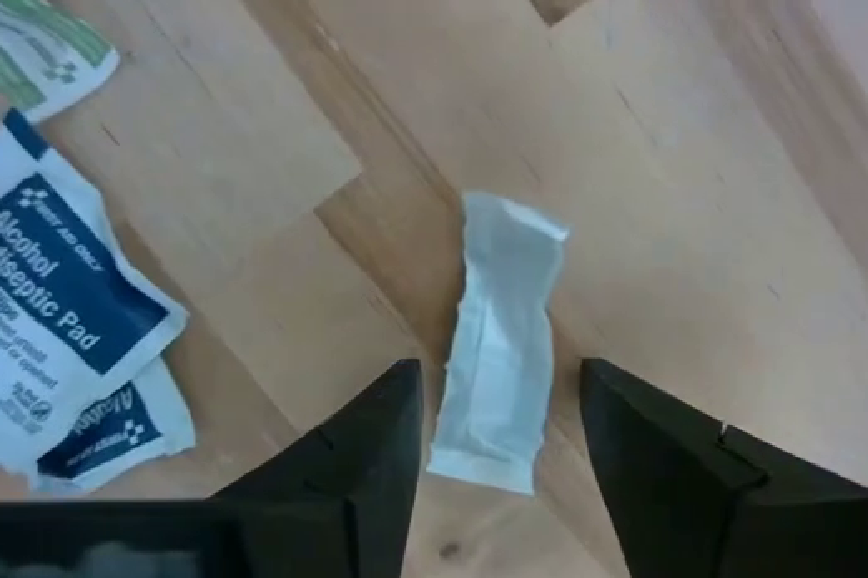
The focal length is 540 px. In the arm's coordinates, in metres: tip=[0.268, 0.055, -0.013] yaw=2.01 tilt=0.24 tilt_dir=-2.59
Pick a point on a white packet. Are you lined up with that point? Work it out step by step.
White packet: pixel (54, 321)
Where the gripper would land: (516, 389)
Offset right in the image ≈ -0.089 m
Offset up in the image ≈ 0.015 m
Image right, in the arm's axes = (cos(yaw), sin(yaw)) = (cos(2.01), sin(2.01)) = (-0.425, 0.905)
Image up, in the arm's axes = (-sin(yaw), cos(yaw)) = (-0.905, -0.425)
Move = offset right × image right + offset up × image up = -0.089 × (-0.425, 0.905) + 0.015 × (-0.905, -0.425) = (0.024, -0.087) m
New position = tip + move = (0.268, 0.055) + (0.024, -0.087) = (0.292, -0.032) m
Distance to move = √(0.024² + (-0.087)²) = 0.090 m
Lined up (within 0.02 m)? 0.090 ≥ 0.02, so no
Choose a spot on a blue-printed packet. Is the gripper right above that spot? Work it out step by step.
Blue-printed packet: pixel (130, 431)
Where the gripper would land: (516, 389)
Offset right in the image ≈ -0.076 m
Offset up in the image ≈ -0.006 m
Image right, in the arm's axes = (cos(yaw), sin(yaw)) = (cos(2.01), sin(2.01)) = (-0.425, 0.905)
Image up, in the arm's axes = (-sin(yaw), cos(yaw)) = (-0.905, -0.425)
Move = offset right × image right + offset up × image up = -0.076 × (-0.425, 0.905) + (-0.006) × (-0.905, -0.425) = (0.038, -0.066) m
New position = tip + move = (0.268, 0.055) + (0.038, -0.066) = (0.306, -0.011) m
Distance to move = √(0.038² + (-0.066)²) = 0.076 m
Lined up (within 0.02 m)? 0.076 ≥ 0.02, so no
